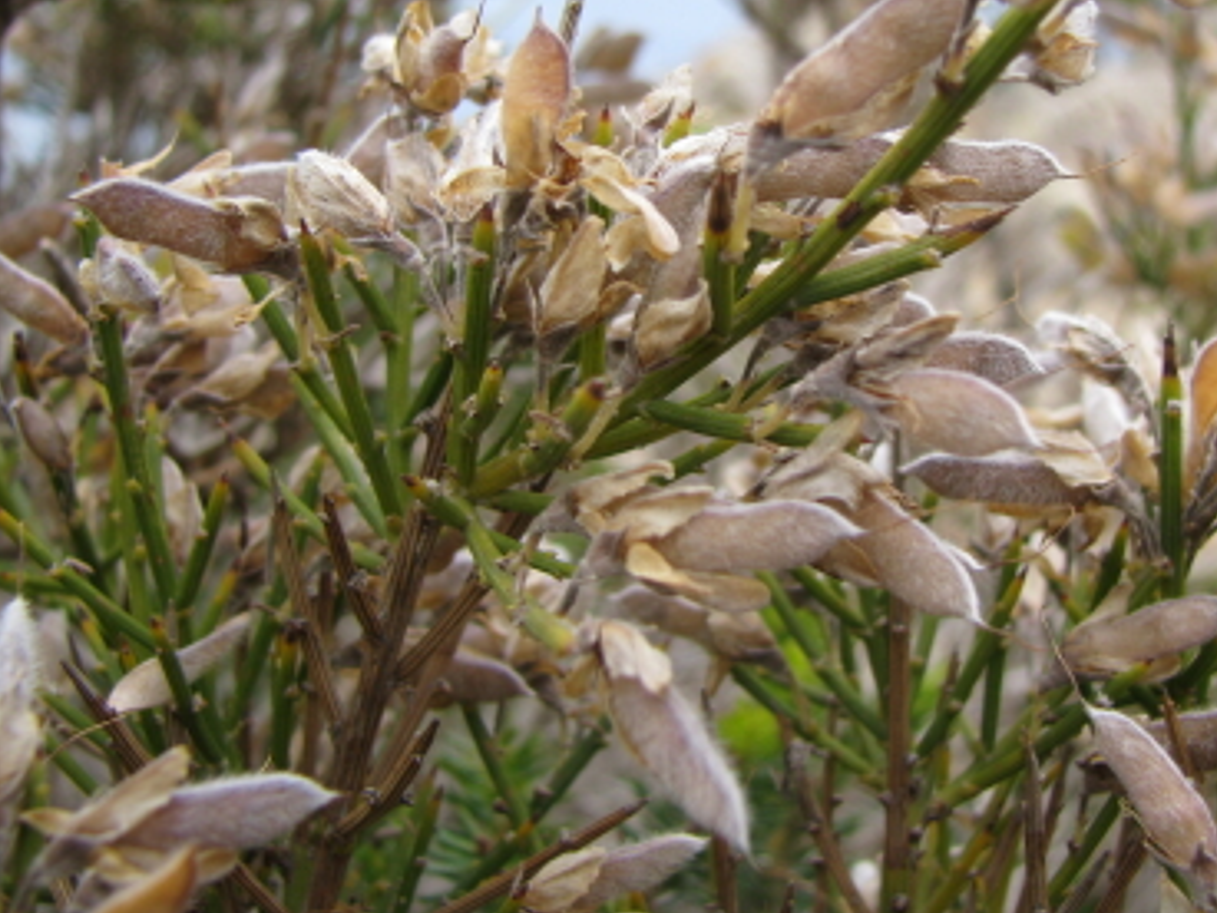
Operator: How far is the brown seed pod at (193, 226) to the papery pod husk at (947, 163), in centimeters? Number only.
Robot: 5.5
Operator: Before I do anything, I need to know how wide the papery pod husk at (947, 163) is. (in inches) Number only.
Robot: 0.2
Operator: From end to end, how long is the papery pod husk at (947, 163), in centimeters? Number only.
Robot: 2.2
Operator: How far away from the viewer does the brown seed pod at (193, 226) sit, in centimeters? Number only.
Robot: 14.1
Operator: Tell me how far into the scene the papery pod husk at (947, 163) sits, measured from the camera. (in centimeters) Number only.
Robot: 13.8
